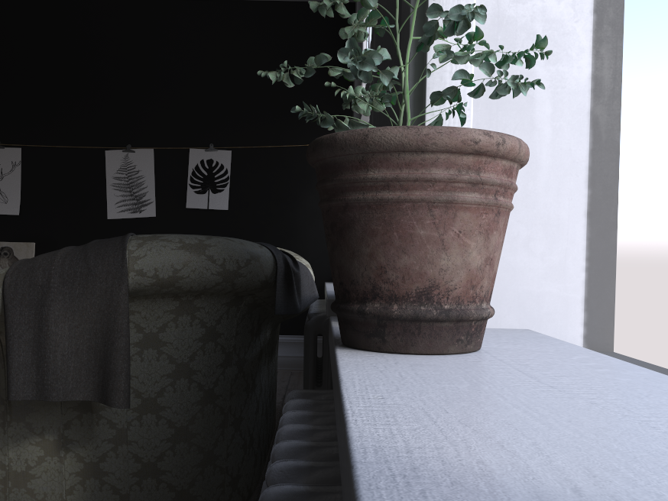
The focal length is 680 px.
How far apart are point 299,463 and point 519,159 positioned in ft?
1.93

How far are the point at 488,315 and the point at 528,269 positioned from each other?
19.2 inches

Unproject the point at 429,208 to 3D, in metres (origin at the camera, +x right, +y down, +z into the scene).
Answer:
(0.14, -0.06, 1.01)

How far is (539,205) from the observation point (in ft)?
5.03

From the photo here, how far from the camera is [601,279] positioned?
1.53m

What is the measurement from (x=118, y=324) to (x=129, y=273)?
0.17m

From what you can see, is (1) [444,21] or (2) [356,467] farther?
(1) [444,21]

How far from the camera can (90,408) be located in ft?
7.79

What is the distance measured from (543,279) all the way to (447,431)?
1031 mm

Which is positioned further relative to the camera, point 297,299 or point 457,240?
point 297,299

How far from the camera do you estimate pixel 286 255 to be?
2763 millimetres

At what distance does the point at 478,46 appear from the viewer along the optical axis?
154 centimetres

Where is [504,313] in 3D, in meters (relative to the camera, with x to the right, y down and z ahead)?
(0.38, 0.14, 1.53)

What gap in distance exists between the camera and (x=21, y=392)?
6.94 ft

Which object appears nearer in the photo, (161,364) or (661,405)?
(661,405)

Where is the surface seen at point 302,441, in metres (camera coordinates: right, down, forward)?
(-0.04, 0.25, 0.88)

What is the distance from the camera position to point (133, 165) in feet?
21.3

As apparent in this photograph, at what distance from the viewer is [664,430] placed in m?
0.60

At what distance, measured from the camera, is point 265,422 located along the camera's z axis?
134 inches

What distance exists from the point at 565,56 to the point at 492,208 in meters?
0.67

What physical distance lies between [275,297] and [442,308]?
1.57 meters

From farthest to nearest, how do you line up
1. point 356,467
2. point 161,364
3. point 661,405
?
point 161,364 > point 661,405 > point 356,467

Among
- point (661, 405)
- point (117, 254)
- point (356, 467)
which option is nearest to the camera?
point (356, 467)
